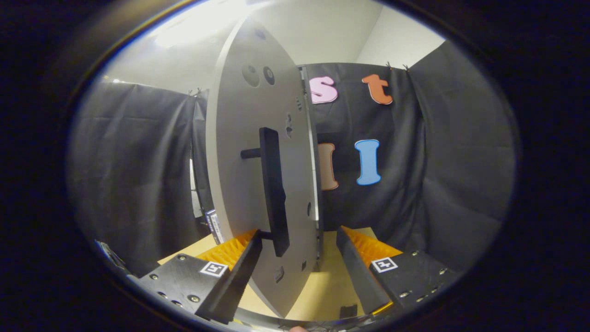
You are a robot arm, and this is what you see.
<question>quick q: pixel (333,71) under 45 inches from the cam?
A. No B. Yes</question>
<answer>B</answer>
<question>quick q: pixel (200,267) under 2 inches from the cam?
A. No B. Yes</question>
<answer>A</answer>
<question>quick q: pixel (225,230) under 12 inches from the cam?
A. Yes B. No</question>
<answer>A</answer>
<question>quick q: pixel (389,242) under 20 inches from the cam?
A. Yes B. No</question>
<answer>B</answer>
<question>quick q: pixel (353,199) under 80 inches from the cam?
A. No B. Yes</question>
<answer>B</answer>
